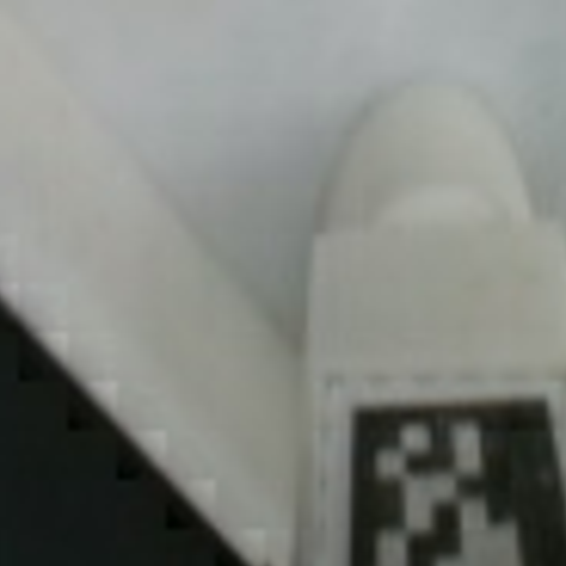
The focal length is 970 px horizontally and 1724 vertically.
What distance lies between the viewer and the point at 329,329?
3.75 inches

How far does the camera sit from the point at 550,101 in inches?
5.66

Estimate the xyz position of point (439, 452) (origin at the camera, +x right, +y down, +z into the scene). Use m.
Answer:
(0.014, 0.008, 0.084)

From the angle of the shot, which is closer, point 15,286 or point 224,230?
point 15,286

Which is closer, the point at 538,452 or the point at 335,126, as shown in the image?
the point at 538,452

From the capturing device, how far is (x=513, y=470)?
8.1 centimetres

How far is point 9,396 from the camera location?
164mm

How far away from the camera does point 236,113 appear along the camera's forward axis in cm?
14.9

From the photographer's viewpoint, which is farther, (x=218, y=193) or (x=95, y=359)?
(x=218, y=193)

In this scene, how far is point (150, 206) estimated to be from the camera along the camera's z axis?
152mm

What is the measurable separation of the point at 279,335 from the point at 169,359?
0.086ft

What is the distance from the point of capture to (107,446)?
16.5cm

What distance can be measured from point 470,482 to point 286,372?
0.237 feet

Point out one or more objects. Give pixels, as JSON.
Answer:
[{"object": "leg", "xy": [464, 421]}]

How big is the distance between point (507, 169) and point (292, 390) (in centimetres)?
3.8

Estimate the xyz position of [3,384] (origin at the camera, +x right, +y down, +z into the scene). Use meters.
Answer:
(-0.044, 0.009, 0.164)

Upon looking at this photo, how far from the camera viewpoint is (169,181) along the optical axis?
0.15m
